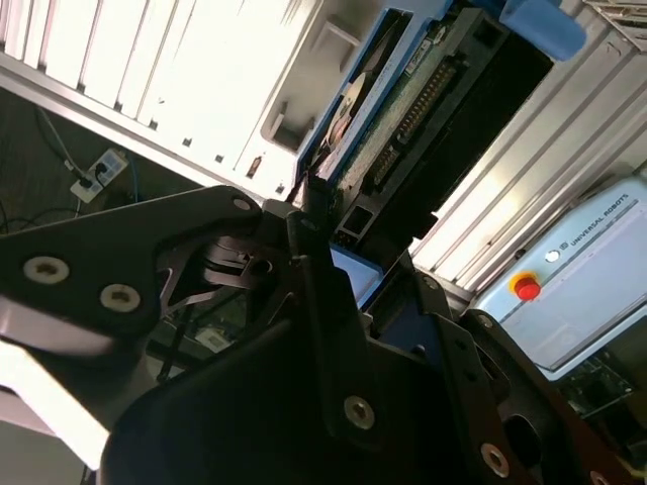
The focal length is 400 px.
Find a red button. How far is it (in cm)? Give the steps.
Position in the image: (527, 288)
Edges: (515, 289), (540, 289)
Size in the image = 540 − 515 = 25 px
Physical size ≈ 3.0 cm
Distance from the camera = focal length × physical size ÷ size in the image = 400 × 3.0 ÷ 25 = 48.0 cm
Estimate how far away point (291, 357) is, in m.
0.08
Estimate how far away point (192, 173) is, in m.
0.47
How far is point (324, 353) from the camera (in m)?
0.07
